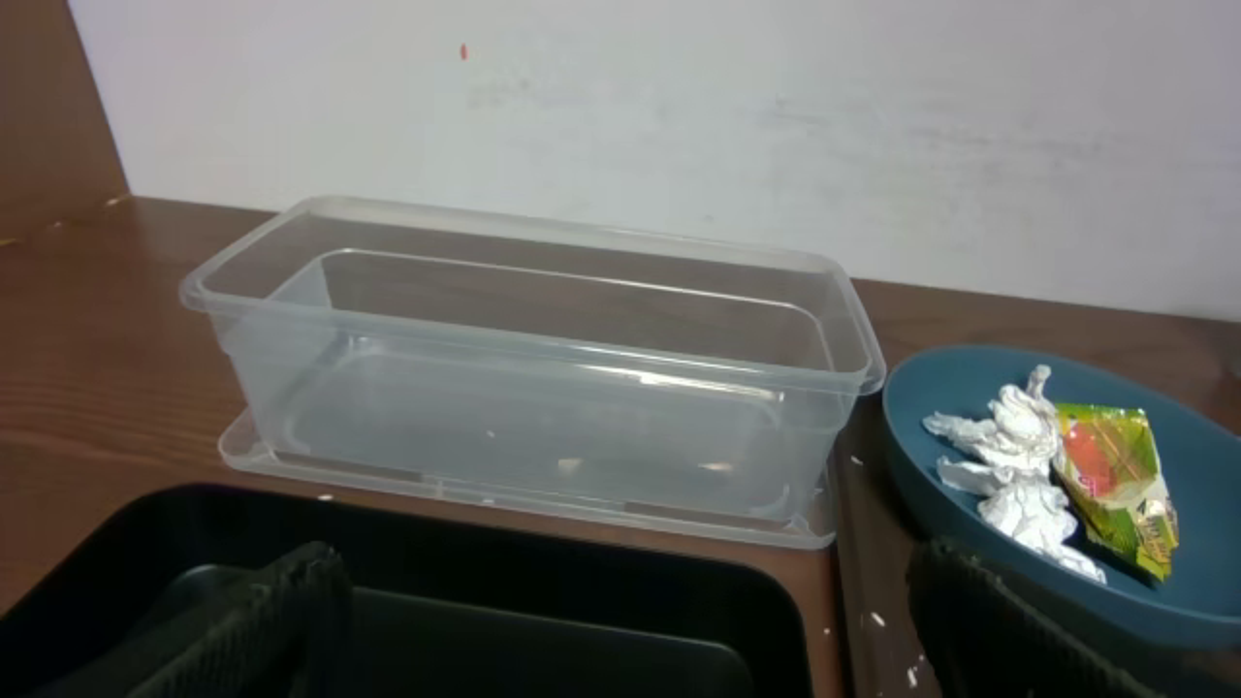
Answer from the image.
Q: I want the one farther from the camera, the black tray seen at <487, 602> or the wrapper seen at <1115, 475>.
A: the wrapper
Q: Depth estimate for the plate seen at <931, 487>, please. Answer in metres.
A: 0.295 metres
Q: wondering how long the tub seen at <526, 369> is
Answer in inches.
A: 11.3 inches
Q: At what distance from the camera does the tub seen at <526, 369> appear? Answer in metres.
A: 0.284 metres
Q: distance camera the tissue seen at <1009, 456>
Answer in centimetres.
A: 35.6 centimetres
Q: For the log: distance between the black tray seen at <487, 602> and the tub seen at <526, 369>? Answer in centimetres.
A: 10.1 centimetres
